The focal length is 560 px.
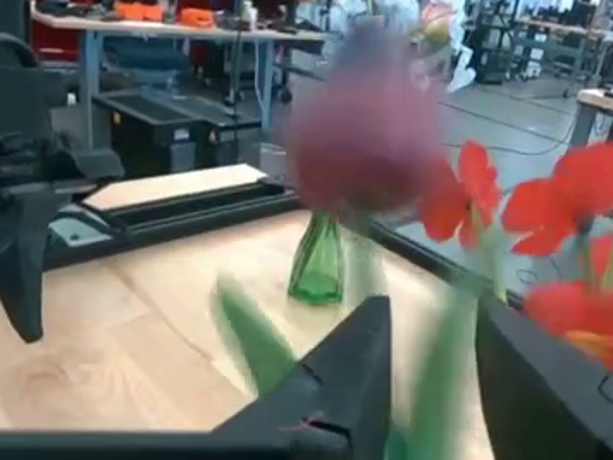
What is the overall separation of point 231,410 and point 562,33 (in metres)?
5.14

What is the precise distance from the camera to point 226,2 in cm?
427.6

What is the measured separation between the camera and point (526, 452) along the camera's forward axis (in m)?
0.07

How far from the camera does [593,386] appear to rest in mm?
65

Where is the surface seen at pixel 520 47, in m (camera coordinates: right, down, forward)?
(1.992, -1.699, 4.908)

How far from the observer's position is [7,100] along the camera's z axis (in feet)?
0.88

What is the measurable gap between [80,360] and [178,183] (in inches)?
15.45

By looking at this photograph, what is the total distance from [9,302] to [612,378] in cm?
31.9

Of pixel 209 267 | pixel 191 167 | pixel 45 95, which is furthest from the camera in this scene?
pixel 191 167

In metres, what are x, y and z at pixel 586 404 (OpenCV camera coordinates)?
(0.033, 0.020, 0.061)

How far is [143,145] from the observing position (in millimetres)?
2317

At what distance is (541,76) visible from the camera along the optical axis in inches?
189.88

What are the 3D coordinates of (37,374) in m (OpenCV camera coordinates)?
(-0.206, 0.112, 0.462)

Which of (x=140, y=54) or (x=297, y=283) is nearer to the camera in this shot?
(x=297, y=283)

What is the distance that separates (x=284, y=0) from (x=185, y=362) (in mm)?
4013

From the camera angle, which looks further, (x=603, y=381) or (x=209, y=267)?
(x=209, y=267)

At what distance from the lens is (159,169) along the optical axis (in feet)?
7.61

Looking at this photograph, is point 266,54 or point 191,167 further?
point 266,54

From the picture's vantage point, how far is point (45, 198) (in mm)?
321

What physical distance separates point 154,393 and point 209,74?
177.16 inches

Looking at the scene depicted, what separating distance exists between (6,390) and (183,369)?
0.12 metres

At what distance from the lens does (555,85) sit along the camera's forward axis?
4.75m

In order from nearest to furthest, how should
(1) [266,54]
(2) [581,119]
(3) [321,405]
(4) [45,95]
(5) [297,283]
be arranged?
(3) [321,405] < (4) [45,95] < (5) [297,283] < (2) [581,119] < (1) [266,54]
